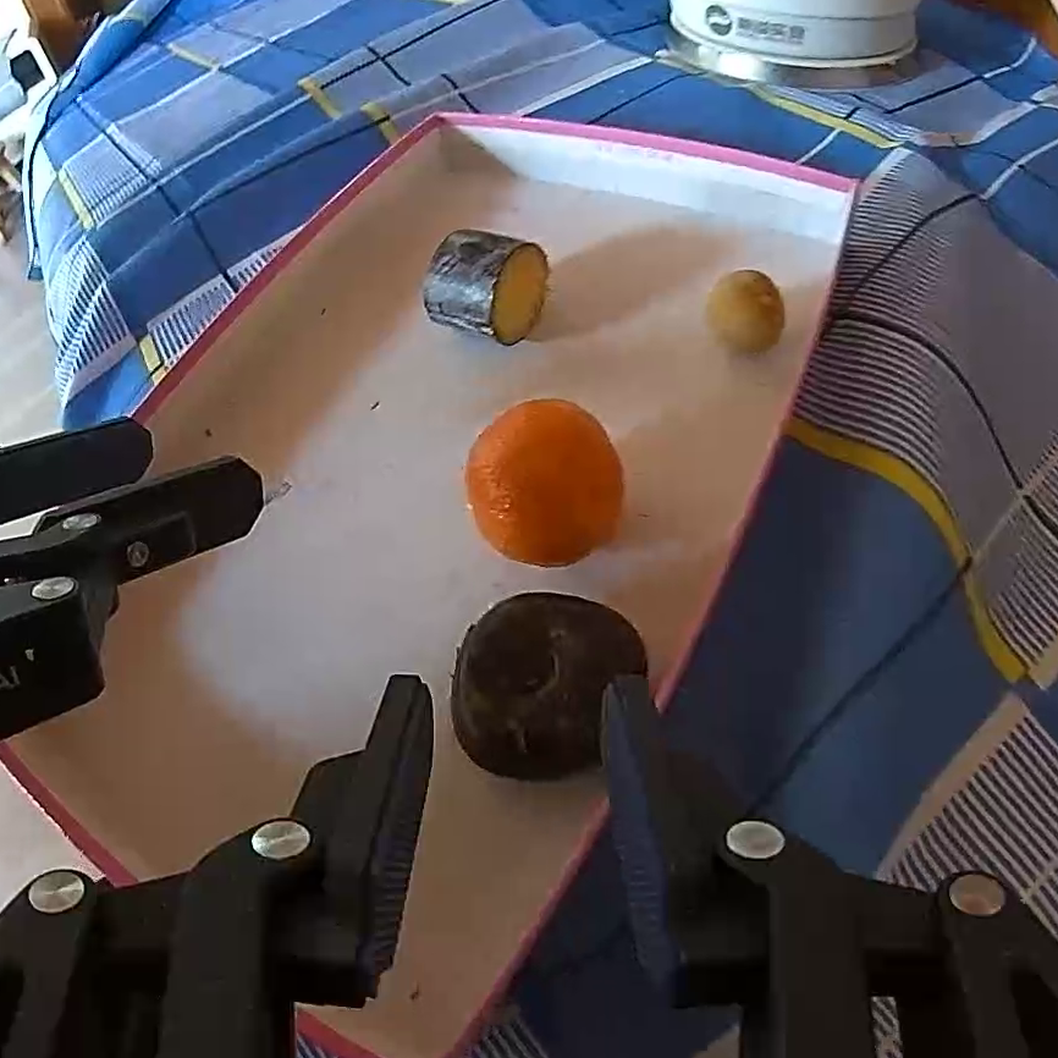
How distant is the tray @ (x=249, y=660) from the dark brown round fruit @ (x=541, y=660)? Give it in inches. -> ~3.6 inches
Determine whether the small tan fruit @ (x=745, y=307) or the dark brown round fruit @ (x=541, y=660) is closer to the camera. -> the dark brown round fruit
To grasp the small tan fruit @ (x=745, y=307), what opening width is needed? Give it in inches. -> ~1.0 inches
